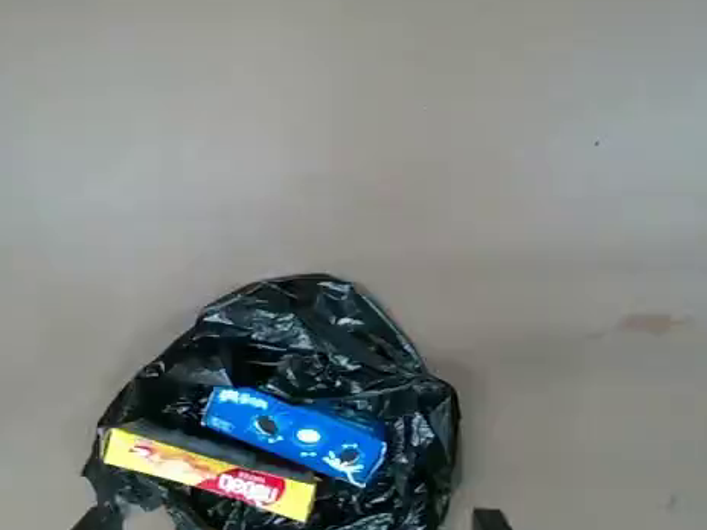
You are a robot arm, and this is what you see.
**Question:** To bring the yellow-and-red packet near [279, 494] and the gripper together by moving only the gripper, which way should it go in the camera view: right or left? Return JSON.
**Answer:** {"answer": "left"}

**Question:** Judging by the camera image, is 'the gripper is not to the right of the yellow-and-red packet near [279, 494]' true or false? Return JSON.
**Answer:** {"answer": "false"}

